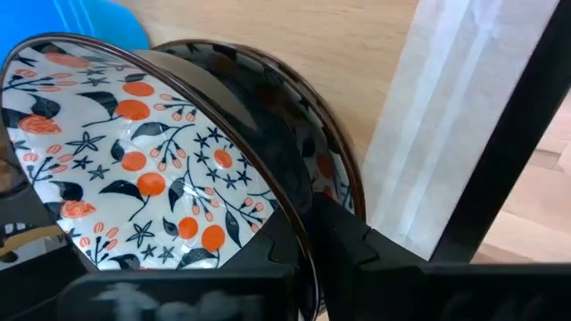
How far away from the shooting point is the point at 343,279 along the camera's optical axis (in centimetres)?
7.1

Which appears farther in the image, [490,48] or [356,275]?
[490,48]

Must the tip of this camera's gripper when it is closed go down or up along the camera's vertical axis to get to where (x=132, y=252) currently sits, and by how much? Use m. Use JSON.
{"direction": "down", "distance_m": 0.027}

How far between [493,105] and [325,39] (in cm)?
8.0

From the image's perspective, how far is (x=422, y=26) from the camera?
0.120 m

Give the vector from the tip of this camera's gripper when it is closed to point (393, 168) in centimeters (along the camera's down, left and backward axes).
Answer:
(-1.4, -4.2, -3.1)

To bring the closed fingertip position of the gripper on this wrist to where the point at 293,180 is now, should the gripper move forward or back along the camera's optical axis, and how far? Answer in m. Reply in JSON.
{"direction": "back", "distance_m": 0.025}

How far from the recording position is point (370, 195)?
14.9 cm

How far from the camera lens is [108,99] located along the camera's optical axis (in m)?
0.123

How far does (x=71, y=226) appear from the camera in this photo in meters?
0.138

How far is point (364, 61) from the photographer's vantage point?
13.7 cm

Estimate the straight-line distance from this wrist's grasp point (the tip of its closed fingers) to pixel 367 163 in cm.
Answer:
5.1

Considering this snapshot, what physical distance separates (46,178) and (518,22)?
0.204 m

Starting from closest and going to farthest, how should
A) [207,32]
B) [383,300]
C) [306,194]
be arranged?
[383,300] < [306,194] < [207,32]

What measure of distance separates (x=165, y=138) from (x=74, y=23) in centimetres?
9.7

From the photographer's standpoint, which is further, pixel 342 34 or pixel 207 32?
pixel 207 32

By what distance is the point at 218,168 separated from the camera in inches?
5.42

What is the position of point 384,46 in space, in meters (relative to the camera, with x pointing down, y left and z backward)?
(-0.051, -0.045, -0.130)

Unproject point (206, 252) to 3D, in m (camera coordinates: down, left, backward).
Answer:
(0.045, 0.038, -0.141)

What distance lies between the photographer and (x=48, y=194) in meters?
0.134

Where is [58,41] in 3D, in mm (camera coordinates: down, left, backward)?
(-38, 72, -91)

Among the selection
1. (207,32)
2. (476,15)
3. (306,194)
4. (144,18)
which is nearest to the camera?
(306,194)

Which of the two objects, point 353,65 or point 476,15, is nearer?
point 476,15

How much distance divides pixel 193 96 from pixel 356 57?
0.092 m

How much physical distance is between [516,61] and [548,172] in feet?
0.556

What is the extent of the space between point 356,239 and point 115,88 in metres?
0.112

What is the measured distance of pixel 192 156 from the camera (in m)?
0.140
